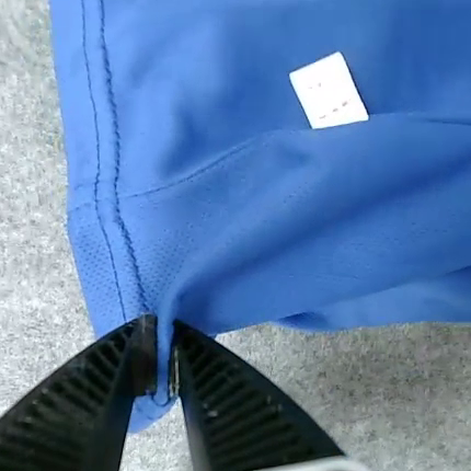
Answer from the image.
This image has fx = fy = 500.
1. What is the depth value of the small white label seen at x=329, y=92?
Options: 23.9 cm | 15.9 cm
15.9 cm
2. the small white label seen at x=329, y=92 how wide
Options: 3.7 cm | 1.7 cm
1.7 cm
